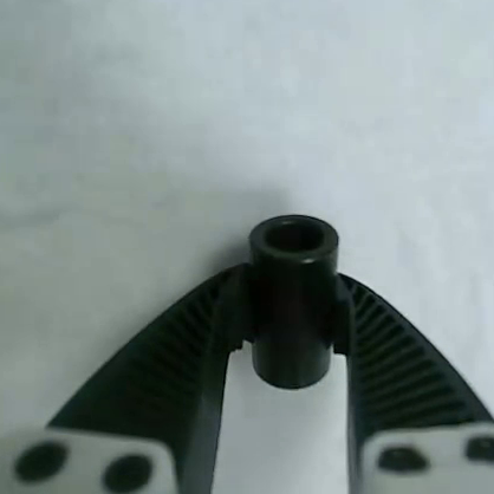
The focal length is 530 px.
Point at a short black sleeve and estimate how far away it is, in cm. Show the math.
Location: (296, 342)
Edges: (299, 215), (299, 388)
Apparent size = 388 - 215 = 173 px
Physical size ≈ 4.0 cm
Distance from the camera = focal length · physical size / apparent size = 530 · 4.0 / 173 = 12.3 cm
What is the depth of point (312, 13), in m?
0.119
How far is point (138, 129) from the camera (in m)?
0.121
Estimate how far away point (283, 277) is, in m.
0.110
